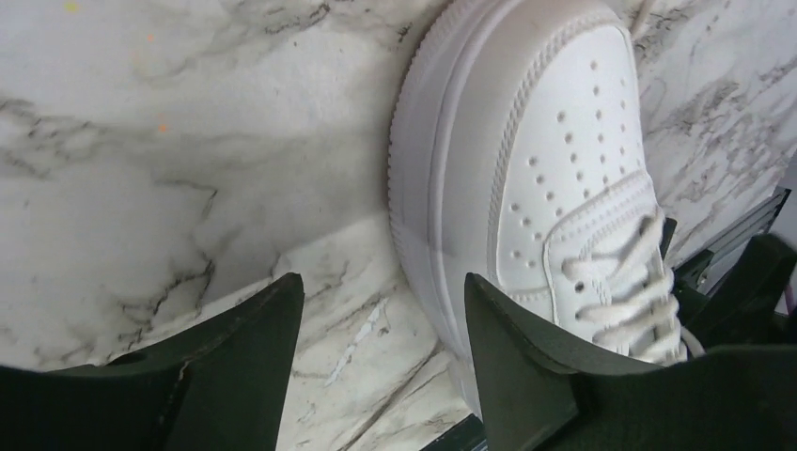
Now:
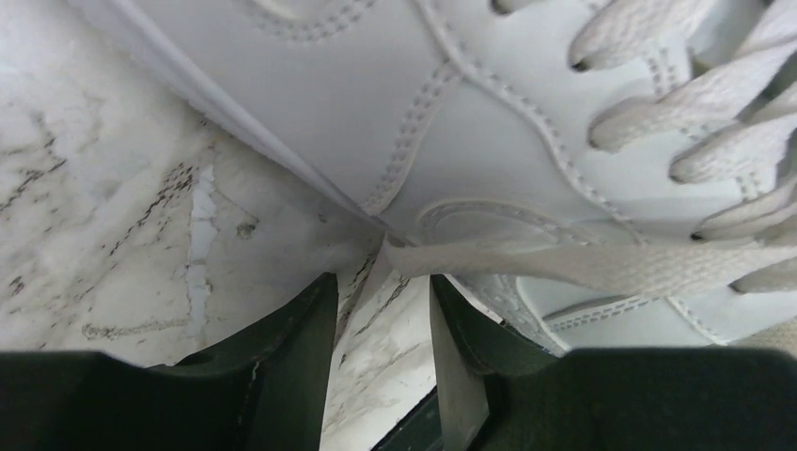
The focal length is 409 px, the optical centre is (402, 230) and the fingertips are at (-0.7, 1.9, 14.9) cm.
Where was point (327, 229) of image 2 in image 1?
[413, 340]
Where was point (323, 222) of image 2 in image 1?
[414, 335]
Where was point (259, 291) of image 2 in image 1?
[366, 368]
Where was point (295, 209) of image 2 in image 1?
[406, 325]
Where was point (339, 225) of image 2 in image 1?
[420, 339]
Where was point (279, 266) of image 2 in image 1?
[383, 356]
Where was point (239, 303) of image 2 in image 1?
[354, 372]
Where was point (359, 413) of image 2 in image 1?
out of view
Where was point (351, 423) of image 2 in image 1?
out of view
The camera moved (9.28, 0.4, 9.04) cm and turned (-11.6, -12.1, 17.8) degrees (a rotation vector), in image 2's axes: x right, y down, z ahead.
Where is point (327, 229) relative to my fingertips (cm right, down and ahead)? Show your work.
In image 1: (413, 340)
Lens distortion: small
Without the rotation = (413, 340) rotated by (11.6, 12.1, -17.8) degrees = (519, 236)
Disparity in x = 519 − 327 = 192 px
Pixels from centre = 519 − 402 = 117 px
Depth = (focal length × move right − pixels from centre × move ahead) ÷ disparity = (409 × 9.28 − 117 × 9.04) ÷ 192 = (3795.52 − 1057.68) ÷ 192 = 2737.84 ÷ 192 = 14.3 cm
Right of the camera = (x − centre x) × depth ÷ focal length = (327 − 402) × 14.3 ÷ 409 = -2.6 cm
Down from the camera = (y − centre y) × depth ÷ focal length = (229 − 230) × 14.3 ÷ 409 = 0.0 cm
Offset = (right, down, depth) − fingertips = (-2.6, 0.0, 14.3) − (-0.7, 1.9, 14.9) = (-1.9, -1.9, -0.6) cm
Between the fingers? maybe
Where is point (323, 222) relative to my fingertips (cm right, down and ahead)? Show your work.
In image 1: (414, 335)
Lens distortion: small
Without the rotation = (414, 335) rotated by (11.6, 12.1, -17.8) degrees = (519, 231)
Disparity in x = 519 − 323 = 196 px
Pixels from centre = 519 − 402 = 117 px
Depth = (focal length × move right − pixels from centre × move ahead) ÷ disparity = (409 × 9.28 − 117 × 9.04) ÷ 196 = (3795.52 − 1057.68) ÷ 196 = 2737.84 ÷ 196 = 14.0 cm
Right of the camera = (x − centre x) × depth ÷ focal length = (323 − 402) × 14.0 ÷ 409 = -2.7 cm
Down from the camera = (y − centre y) × depth ÷ focal length = (222 − 230) × 14.0 ÷ 409 = -0.3 cm
Offset = (right, down, depth) − fingertips = (-2.7, -0.3, 14.0) − (-0.7, 1.9, 14.9) = (-2.0, -2.2, -0.9) cm
Between the fingers? no
